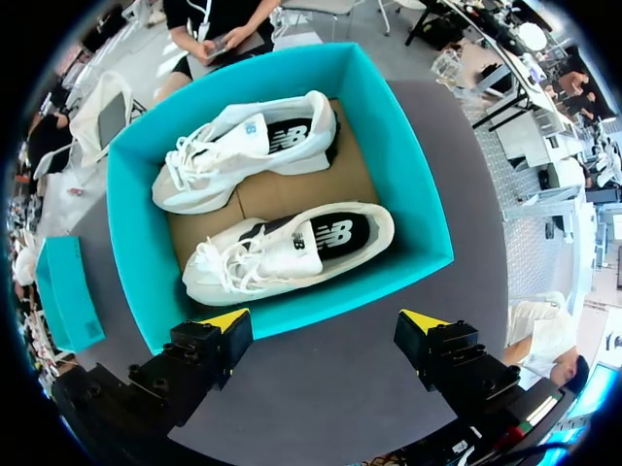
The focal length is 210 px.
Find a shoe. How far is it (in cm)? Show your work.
Location: (259, 259)
Opposite edges: (280, 219), (297, 288)
Apparent size = sqrt((297 - 280)^2 + (288 - 219)^2) = 71 px
True size: about 7.7 cm
Distance = focal length * true size / apparent size = 210 * 7.7 / 71 = 22.8 cm
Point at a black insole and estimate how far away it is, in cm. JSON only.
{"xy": [342, 232], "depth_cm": 26.4}
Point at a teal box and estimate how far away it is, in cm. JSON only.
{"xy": [337, 70], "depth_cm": 22.3}
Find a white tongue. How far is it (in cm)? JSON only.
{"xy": [293, 257], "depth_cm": 20.1}
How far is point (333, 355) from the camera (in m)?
0.317
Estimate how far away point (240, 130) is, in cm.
20.3
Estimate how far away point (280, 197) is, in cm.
29.8
